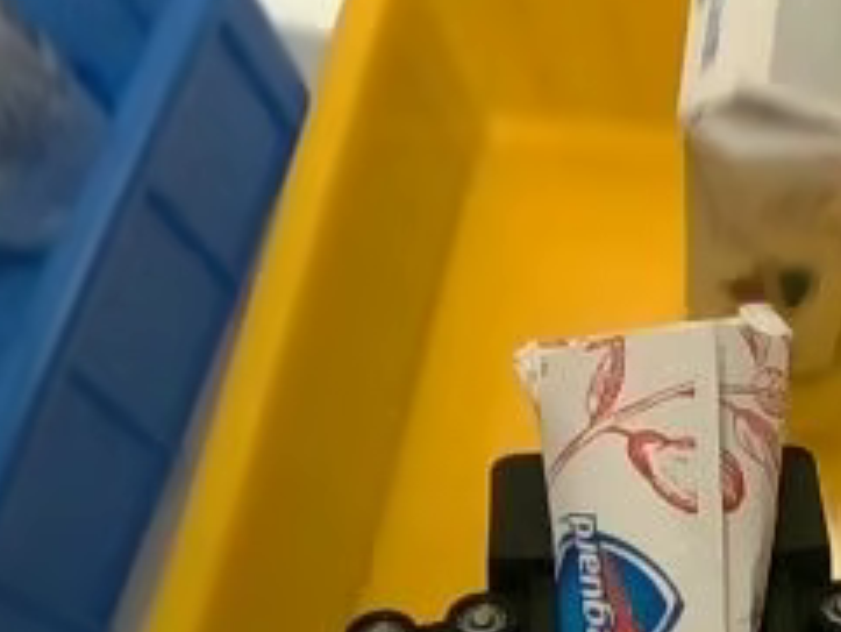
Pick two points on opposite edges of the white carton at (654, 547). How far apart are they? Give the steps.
Real span ≈ 2.5 cm
Endpoints: (553, 552), (773, 543)
Span in pixels = sqrt((773 - 553)^2 + (552 - 543)^2) = 220 px
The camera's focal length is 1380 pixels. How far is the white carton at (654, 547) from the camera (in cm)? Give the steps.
Depth = focal length * real span / span in pixels = 1380 * 2.5 / 220 = 15.7 cm
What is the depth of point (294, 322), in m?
0.272
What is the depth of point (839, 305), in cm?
28.3
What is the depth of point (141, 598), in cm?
32.8
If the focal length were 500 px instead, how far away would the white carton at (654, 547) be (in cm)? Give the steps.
Depth = focal length * real span / span in pixels = 500 * 2.5 / 220 = 5.7 cm
